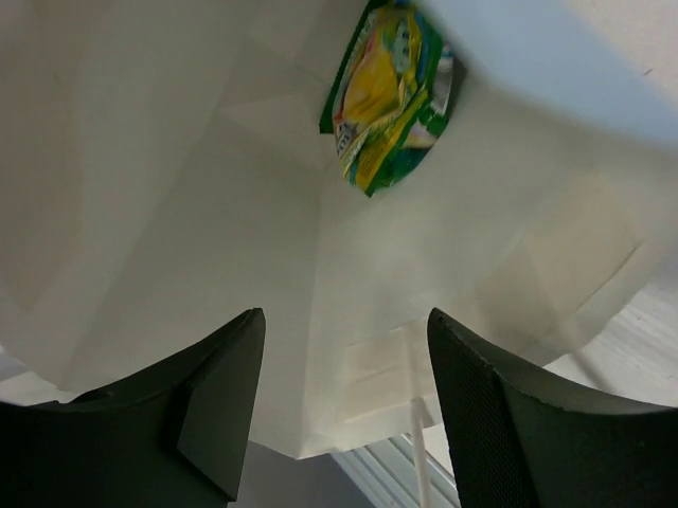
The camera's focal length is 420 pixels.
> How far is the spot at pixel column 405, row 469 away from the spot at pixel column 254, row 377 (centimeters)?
27.8 cm
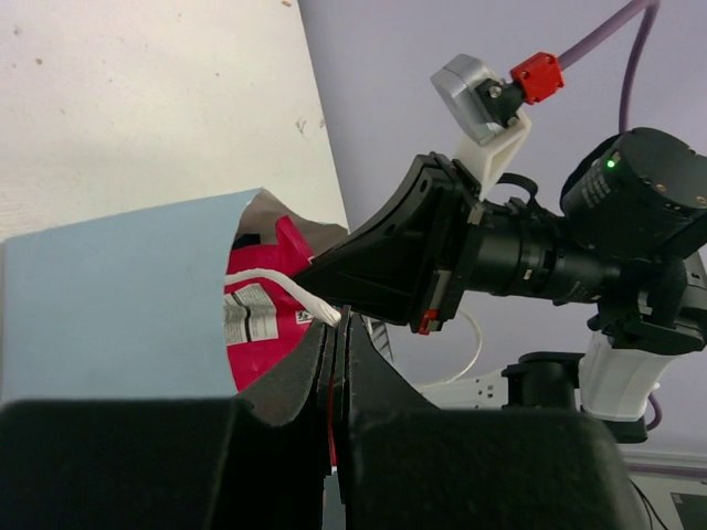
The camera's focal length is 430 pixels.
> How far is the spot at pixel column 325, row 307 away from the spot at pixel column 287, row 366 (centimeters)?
18.4 cm
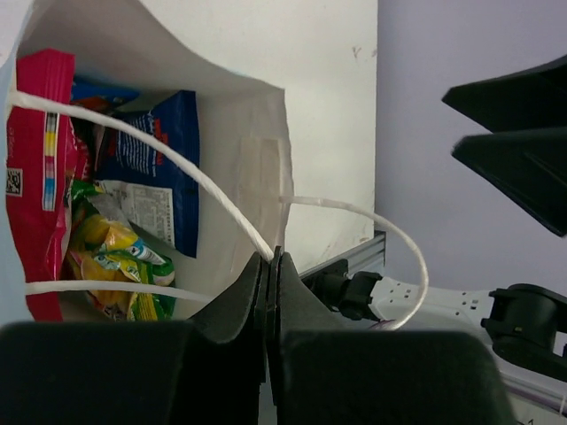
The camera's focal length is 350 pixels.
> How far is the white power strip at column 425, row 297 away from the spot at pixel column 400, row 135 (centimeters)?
45.8 cm
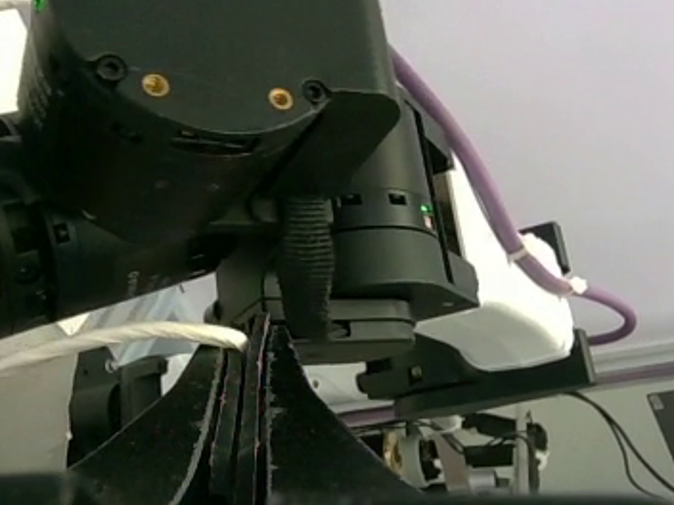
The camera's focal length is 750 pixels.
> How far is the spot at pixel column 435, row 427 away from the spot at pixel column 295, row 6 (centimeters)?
90.7 cm
